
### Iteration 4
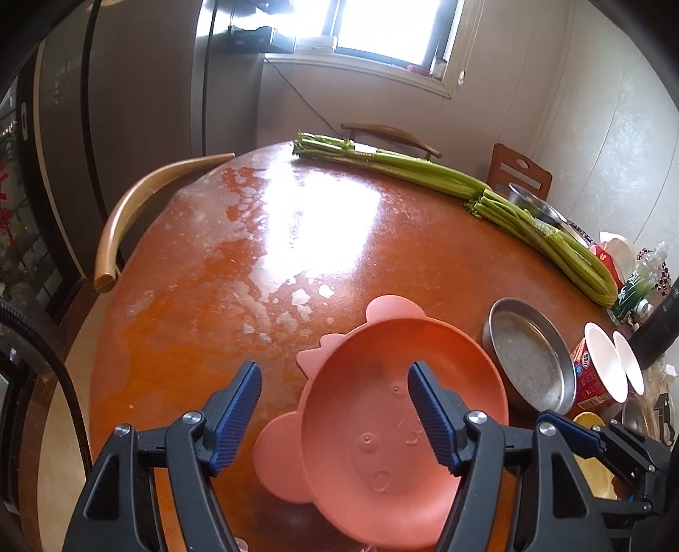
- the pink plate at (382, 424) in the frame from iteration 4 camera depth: 14.8 centimeters

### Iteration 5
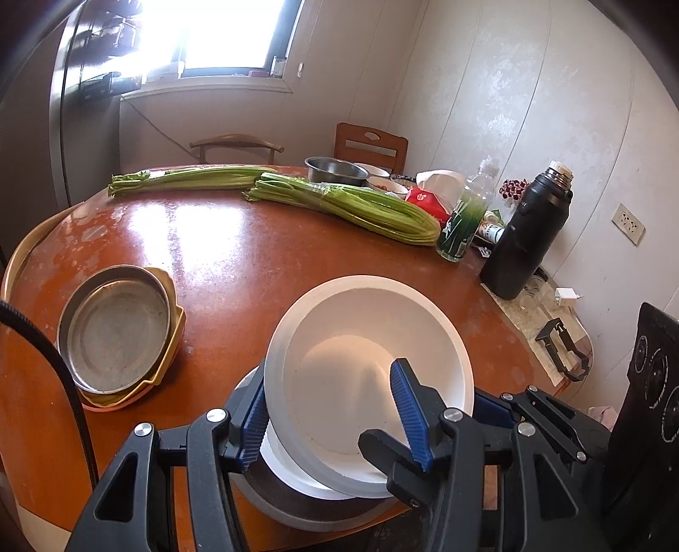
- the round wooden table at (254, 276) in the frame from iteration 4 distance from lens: 21.6 centimeters

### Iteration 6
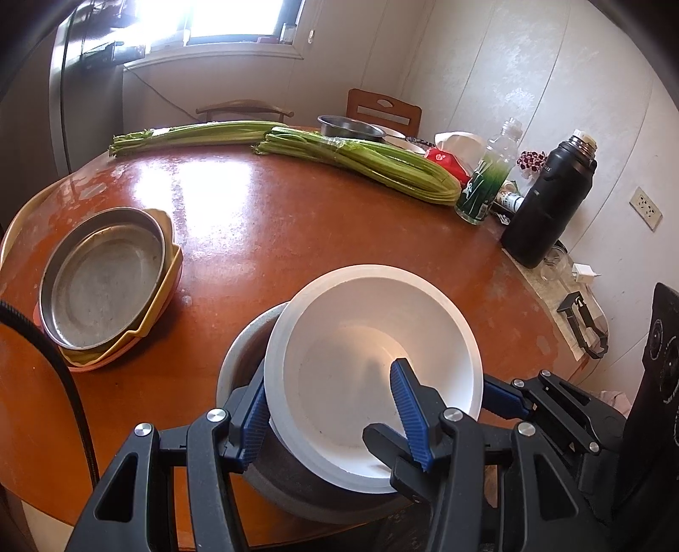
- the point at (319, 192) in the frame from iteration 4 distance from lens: 34.7 centimeters
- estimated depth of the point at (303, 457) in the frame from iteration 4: 10.7 centimeters
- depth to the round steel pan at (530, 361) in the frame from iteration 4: 20.8 centimeters
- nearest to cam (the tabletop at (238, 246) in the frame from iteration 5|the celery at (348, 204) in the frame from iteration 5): The tabletop
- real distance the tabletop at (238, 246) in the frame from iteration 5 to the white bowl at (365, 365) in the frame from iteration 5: 29.7 centimeters
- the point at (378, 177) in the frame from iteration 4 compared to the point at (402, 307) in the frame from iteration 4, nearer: The point at (402, 307) in the frame from iteration 4
